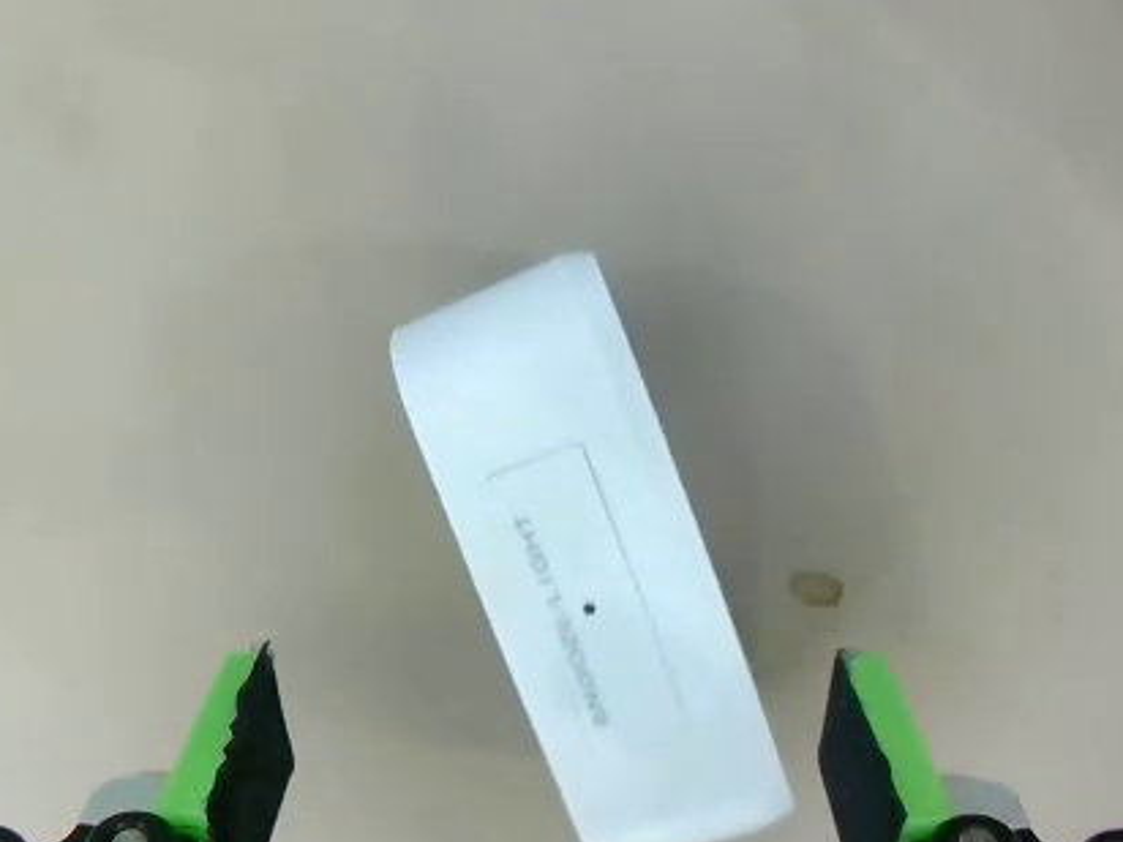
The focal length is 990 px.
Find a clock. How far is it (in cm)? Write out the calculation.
Position in the image: (581, 559)
Endpoints: (482, 610), (699, 528)
Apparent span = √((699 − 482)² + (610 − 528)²) = 232 px
True span ≈ 4.7 cm
Distance = focal length × true span / apparent span = 990 × 4.7 / 232 = 20.1 cm
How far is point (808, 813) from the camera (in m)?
0.268
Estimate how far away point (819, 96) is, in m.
0.253
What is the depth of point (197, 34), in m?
0.264
